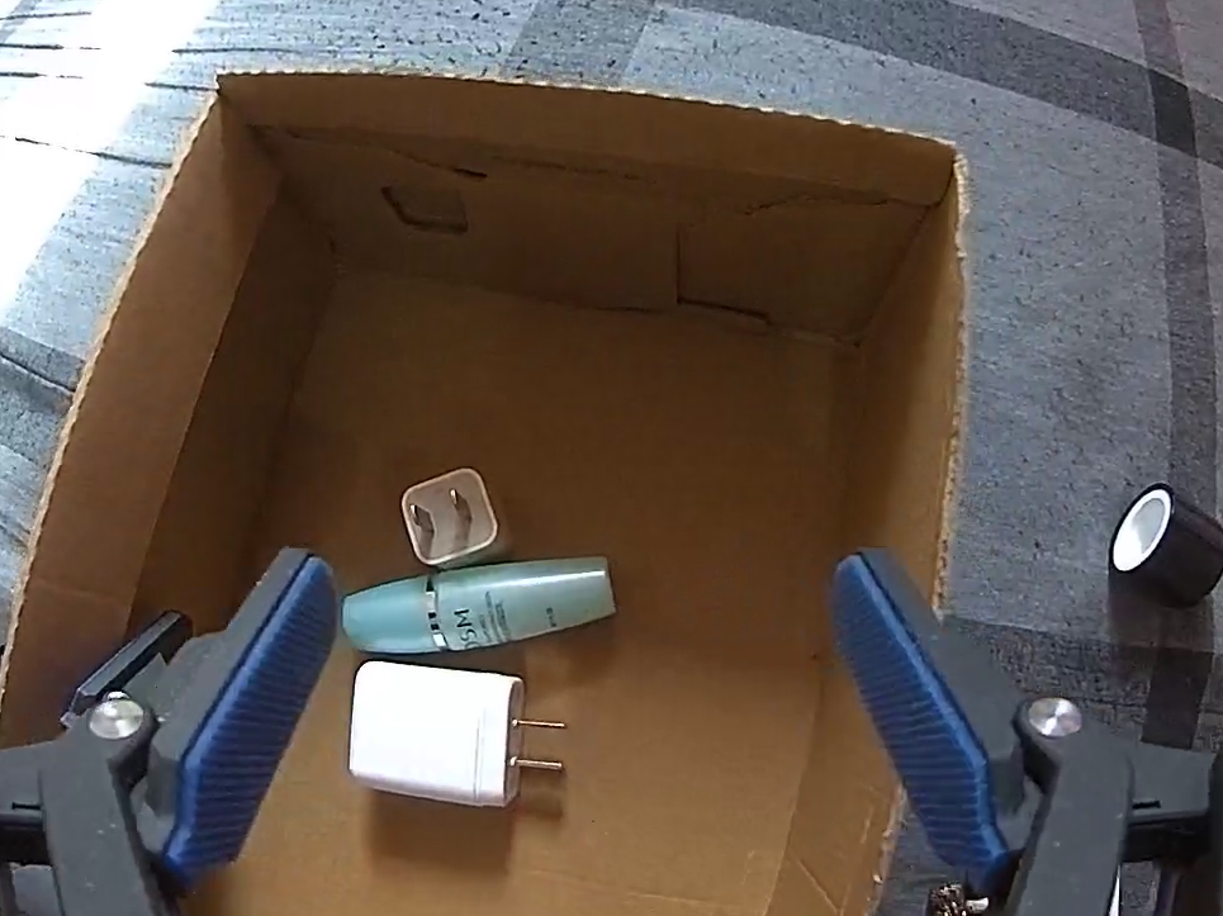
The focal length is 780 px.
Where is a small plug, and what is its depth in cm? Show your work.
Position in the image: (453, 518)
Opposite edges: (437, 476), (463, 562)
Size in pixels = √((463 − 437)² + (562 − 476)²) = 90 px
Real size ≈ 2.8 cm
Distance = focal length × real size / size in pixels = 780 × 2.8 / 90 = 24.3 cm
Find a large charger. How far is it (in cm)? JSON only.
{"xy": [434, 734], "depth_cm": 21.1}
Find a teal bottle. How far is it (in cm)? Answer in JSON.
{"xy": [478, 607], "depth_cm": 22.7}
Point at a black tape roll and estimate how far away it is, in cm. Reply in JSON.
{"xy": [1169, 544], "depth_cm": 21.0}
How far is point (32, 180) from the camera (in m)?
0.348
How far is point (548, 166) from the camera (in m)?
0.218
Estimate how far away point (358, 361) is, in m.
0.290
